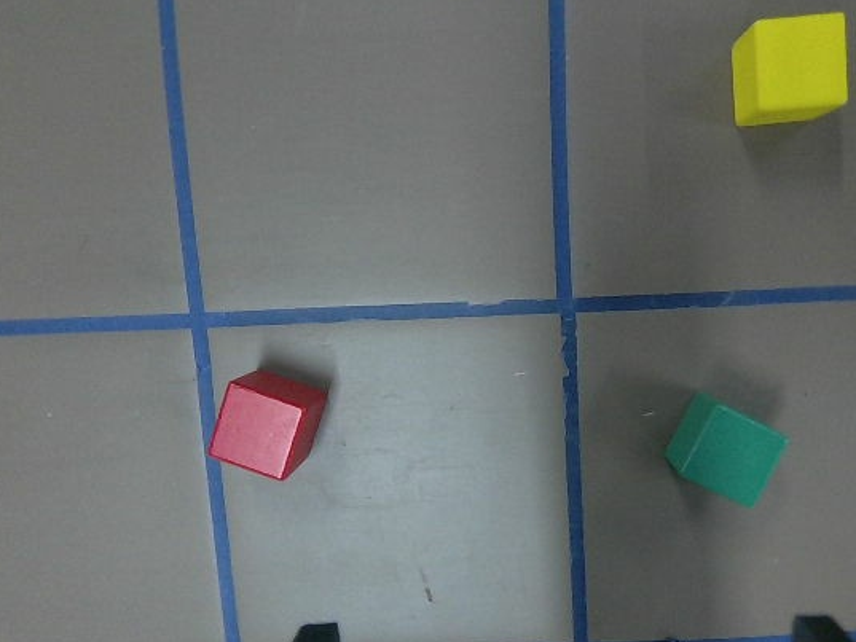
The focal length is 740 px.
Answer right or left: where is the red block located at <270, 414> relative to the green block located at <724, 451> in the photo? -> Left.
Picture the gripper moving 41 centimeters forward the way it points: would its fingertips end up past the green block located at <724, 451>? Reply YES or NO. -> YES.
